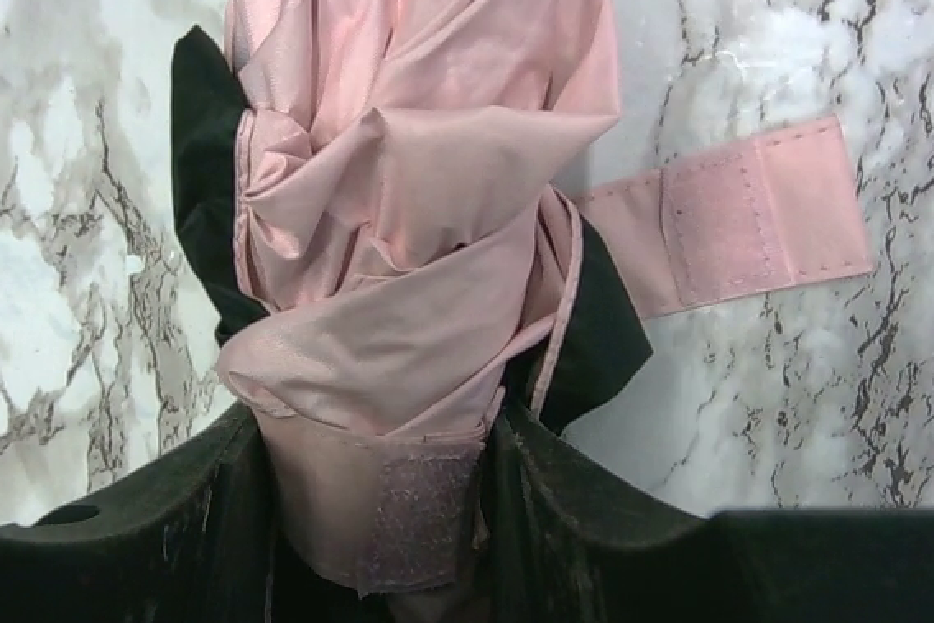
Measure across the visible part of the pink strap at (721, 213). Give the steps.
Physical size ≈ 3.0 cm
Endpoints: (706, 152), (743, 295)
Size in pixels = √((743 − 706)² + (295 − 152)²) = 148 px
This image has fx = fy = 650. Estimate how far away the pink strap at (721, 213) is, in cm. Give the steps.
Distance from the camera = focal length × physical size ÷ size in pixels = 650 × 3.0 ÷ 148 = 13.2 cm
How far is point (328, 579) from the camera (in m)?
0.11
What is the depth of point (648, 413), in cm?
14.1
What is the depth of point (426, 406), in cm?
9.9
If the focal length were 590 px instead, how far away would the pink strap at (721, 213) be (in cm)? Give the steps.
Distance from the camera = focal length × physical size ÷ size in pixels = 590 × 3.0 ÷ 148 = 12.0 cm
